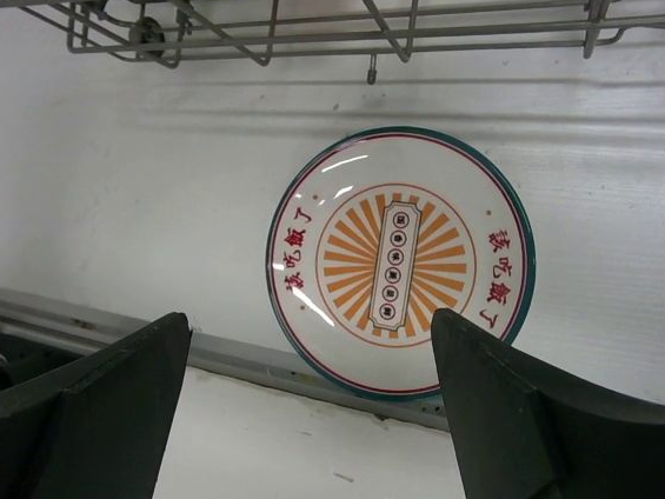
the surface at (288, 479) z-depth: 38 cm
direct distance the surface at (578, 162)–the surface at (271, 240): 23 cm
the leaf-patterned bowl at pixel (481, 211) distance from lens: Not in frame
